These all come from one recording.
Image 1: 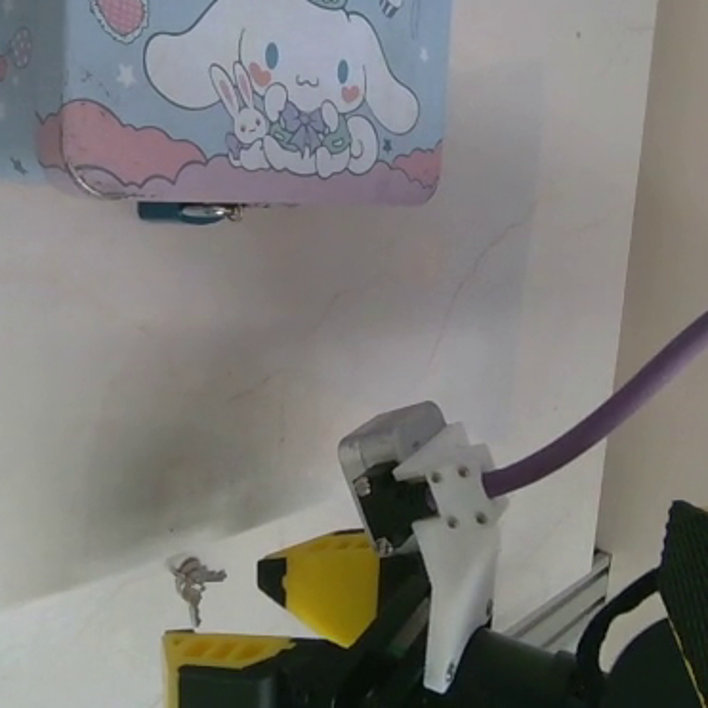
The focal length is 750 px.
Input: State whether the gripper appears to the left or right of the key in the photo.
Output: right
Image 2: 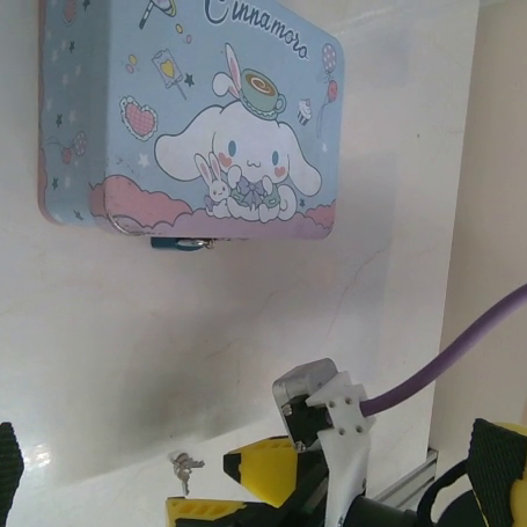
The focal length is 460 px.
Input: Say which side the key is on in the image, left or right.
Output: left
